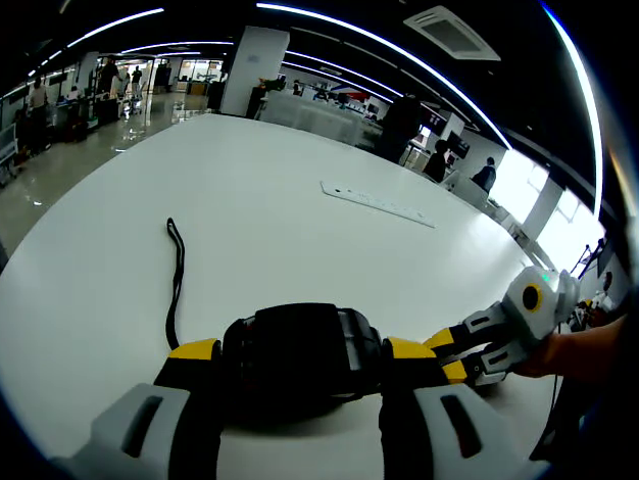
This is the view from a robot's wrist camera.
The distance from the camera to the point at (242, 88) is 3671 mm.
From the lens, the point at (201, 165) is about 325 mm away.
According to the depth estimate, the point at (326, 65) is 4675 mm from the camera.
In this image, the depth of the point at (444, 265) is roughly 344 mm.
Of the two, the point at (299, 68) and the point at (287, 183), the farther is the point at (299, 68).
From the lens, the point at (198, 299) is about 151 mm away.
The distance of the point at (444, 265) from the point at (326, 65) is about 6651 mm.
